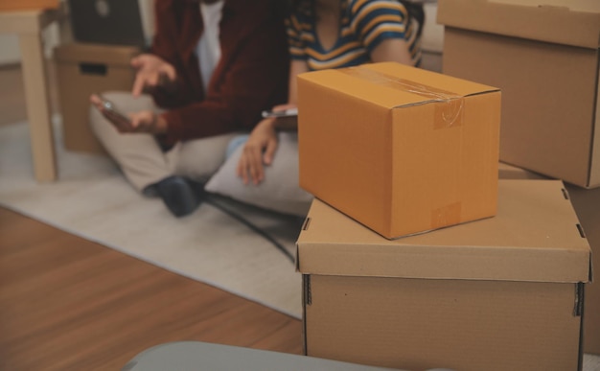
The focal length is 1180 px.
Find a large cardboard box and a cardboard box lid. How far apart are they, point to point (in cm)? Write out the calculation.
Large cardboard box: at (400, 147), depth ≈ 173.4 cm
Cardboard box lid: at (460, 249), depth ≈ 174.8 cm
Gap across the image ≈ 17.7 cm
Depth gap = 174.8 - 173.4 = 1.4 cm
Total distance = √(gap across the image² + depth gap²) = √(17.7² + 1.4²) = 17.8 cm
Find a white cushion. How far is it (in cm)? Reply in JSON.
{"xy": [272, 184], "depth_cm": 249.5}
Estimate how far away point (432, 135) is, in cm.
175.2
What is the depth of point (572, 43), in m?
1.870
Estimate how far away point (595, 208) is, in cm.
195.9
